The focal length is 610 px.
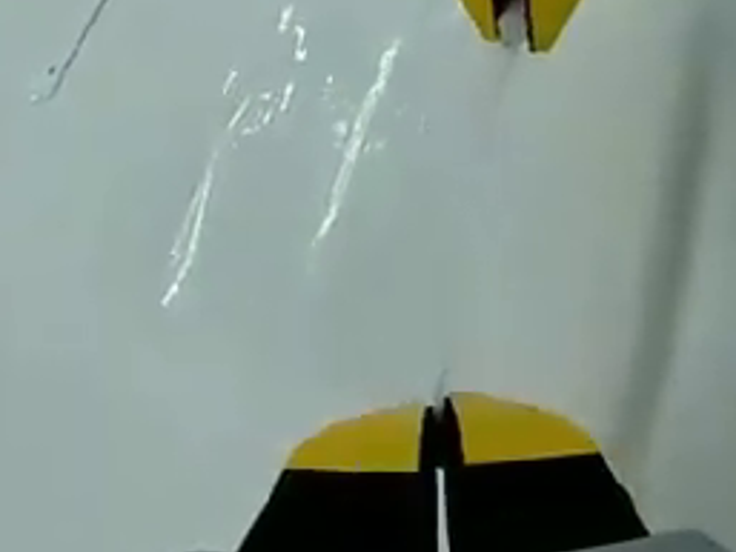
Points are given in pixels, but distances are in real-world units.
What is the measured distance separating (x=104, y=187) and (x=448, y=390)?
0.273 metres

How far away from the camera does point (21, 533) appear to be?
1.038 feet

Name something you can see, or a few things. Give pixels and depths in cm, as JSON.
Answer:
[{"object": "bag", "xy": [353, 144], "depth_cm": 25.5}, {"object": "table", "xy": [64, 373], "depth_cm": 33.0}]

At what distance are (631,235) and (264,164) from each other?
6.83 inches

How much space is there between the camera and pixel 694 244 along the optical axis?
16.5 centimetres

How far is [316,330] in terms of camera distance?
0.236 meters

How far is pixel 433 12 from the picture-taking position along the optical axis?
252 mm

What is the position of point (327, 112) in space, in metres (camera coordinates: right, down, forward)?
(-0.019, -0.074, 0.269)

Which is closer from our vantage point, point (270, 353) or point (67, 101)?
point (270, 353)

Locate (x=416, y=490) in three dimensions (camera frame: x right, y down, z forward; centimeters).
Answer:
(0.6, 3.2, 8.6)

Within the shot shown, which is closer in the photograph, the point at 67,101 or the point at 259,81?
the point at 259,81

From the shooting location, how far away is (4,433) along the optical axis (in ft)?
1.170

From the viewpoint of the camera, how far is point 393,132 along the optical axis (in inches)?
9.59

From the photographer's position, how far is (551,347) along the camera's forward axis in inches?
7.21

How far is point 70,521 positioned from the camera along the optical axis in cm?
29.1

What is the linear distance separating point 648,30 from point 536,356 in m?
0.124

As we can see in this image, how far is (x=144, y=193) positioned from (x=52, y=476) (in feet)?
0.593

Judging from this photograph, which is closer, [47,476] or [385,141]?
[385,141]
